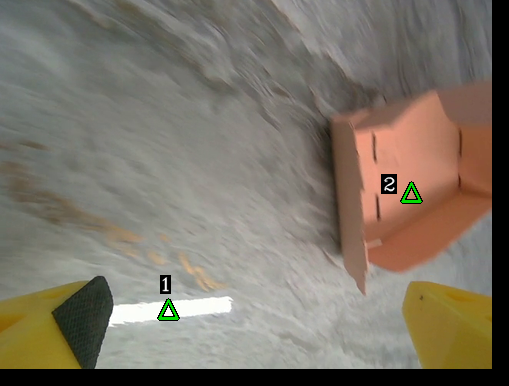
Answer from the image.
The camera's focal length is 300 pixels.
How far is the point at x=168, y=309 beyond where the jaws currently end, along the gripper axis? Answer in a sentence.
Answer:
The point at x=168, y=309 lies ahead of the gripper tips, along the gripper axis, by 33 mm.
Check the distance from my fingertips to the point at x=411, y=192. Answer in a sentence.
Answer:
The distance separating the point at x=411, y=192 from the fingertips is 217 mm.
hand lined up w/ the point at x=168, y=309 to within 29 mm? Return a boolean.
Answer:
False
